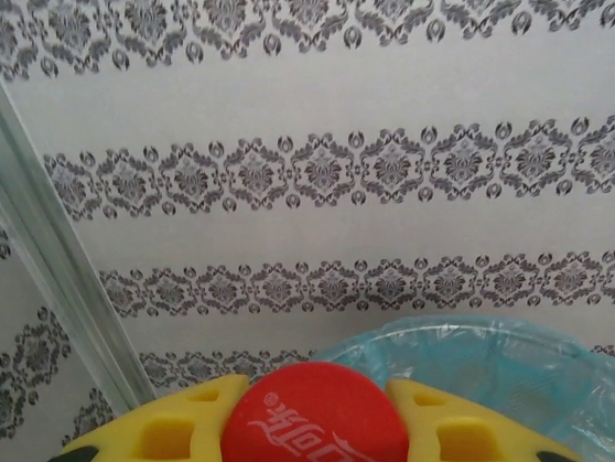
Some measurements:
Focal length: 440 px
[request] Point (421, 409) from point (56, 346), distance?
A. 24.5 centimetres
B. 47.7 centimetres
[reply] B
[request] Give me the depth of point (356, 281).
A. 20.5 centimetres
B. 45.0 centimetres
[reply] B
[request] What's the camera's distance to point (506, 34)?
A. 19.2 centimetres
B. 31.2 centimetres
C. 7.3 centimetres
D. 11.9 centimetres
[reply] B
